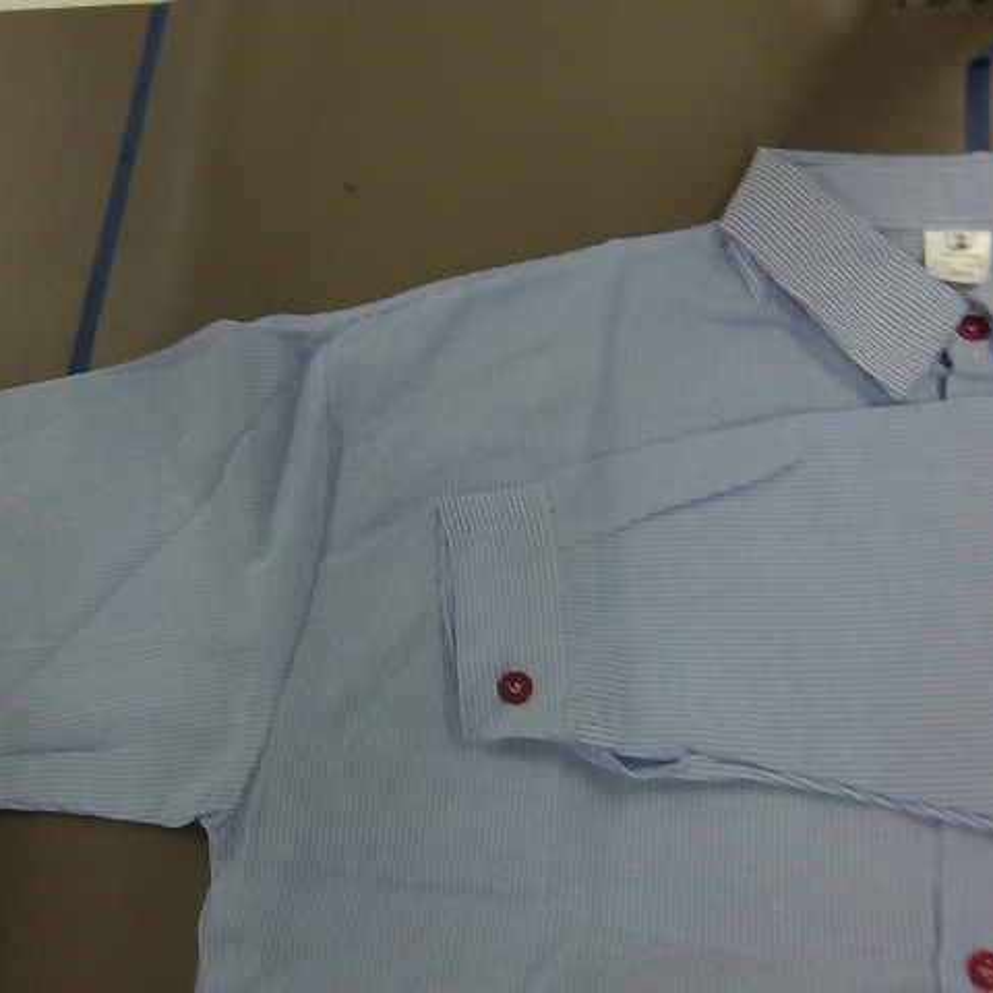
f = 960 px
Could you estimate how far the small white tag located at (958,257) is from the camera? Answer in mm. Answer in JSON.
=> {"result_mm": 393}
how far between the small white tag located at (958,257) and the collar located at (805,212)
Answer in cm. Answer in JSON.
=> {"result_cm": 6.4}
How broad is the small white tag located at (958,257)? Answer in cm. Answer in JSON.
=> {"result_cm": 2.6}
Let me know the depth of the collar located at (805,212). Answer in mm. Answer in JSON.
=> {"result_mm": 404}
